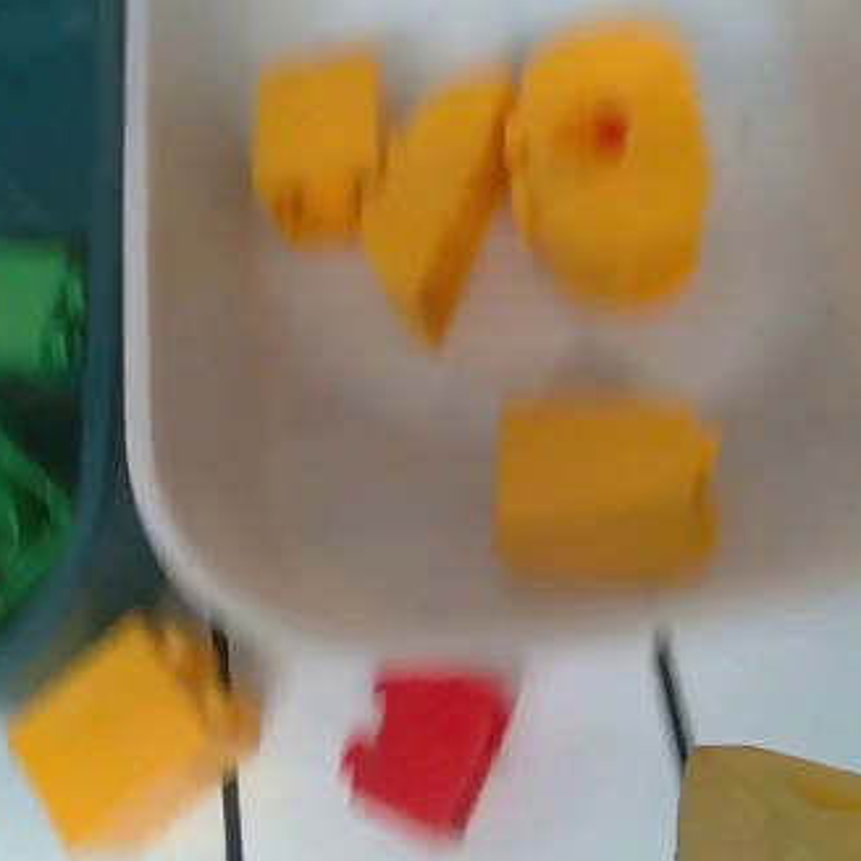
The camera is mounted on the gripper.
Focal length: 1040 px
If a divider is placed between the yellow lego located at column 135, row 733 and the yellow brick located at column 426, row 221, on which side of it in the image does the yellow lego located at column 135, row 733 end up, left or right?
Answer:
left
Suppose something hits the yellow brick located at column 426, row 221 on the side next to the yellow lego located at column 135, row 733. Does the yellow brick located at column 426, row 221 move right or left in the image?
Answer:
right
